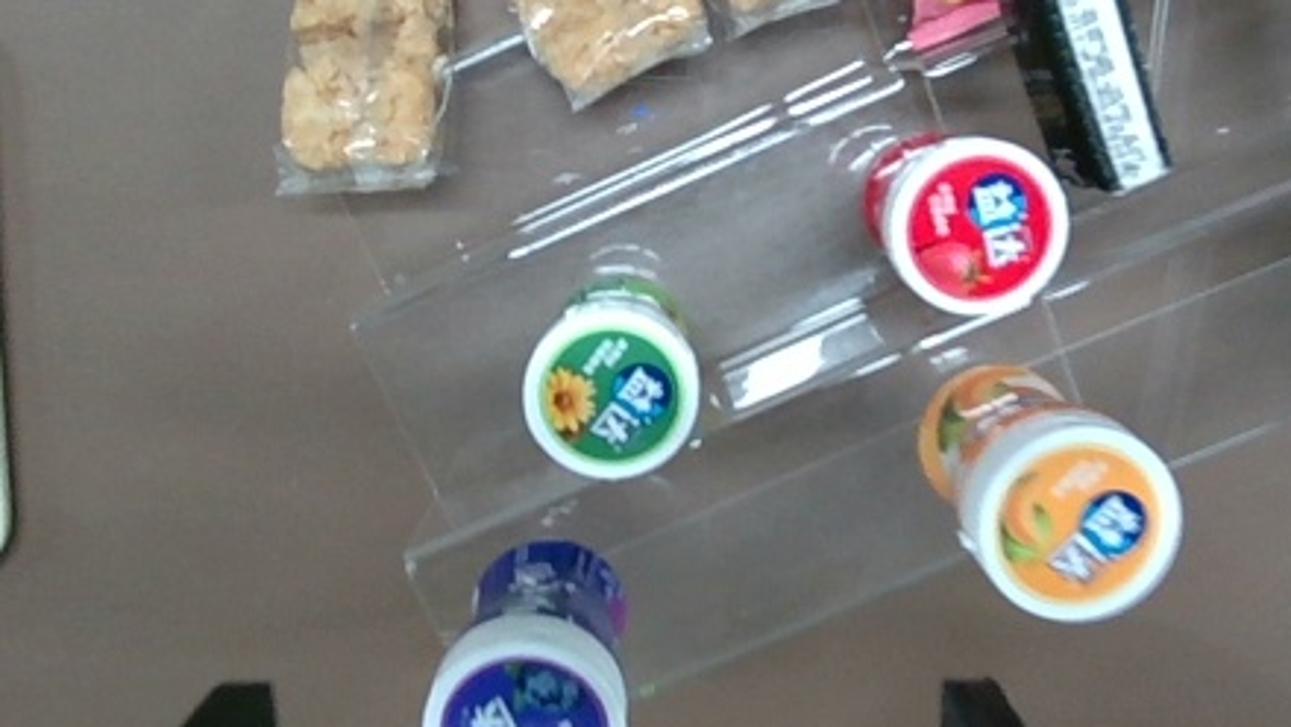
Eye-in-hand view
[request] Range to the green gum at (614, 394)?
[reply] around 353mm
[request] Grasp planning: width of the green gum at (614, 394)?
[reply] around 55mm
